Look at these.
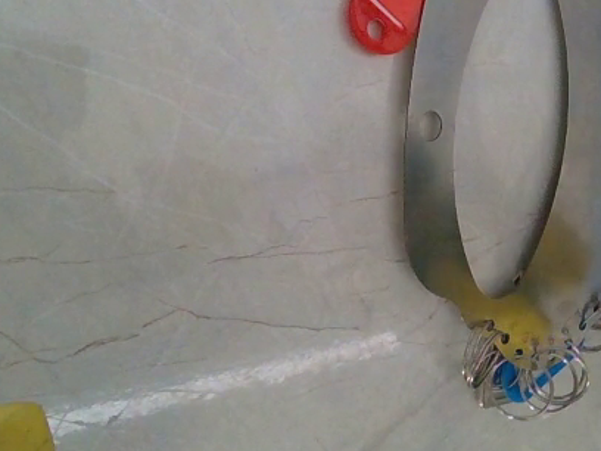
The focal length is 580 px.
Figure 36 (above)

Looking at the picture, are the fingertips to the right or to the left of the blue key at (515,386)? Left
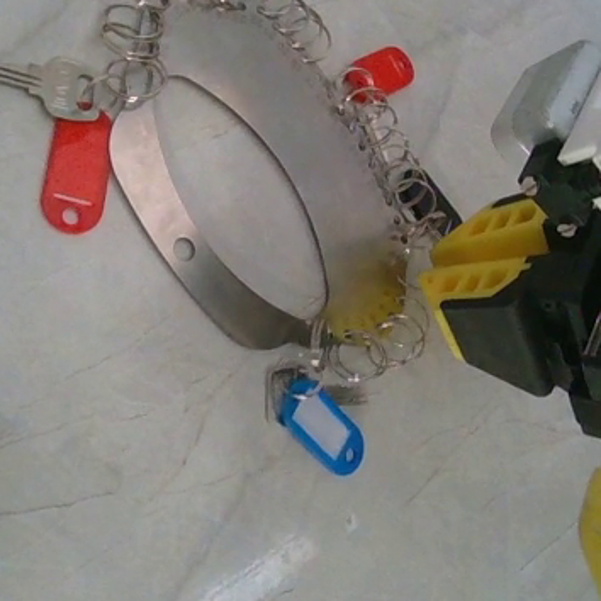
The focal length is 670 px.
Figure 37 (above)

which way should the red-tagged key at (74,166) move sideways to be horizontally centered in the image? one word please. Right
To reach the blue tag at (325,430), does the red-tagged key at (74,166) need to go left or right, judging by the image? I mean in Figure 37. Right
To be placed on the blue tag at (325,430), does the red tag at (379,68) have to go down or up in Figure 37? Down
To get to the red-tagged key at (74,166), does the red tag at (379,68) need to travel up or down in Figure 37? Down
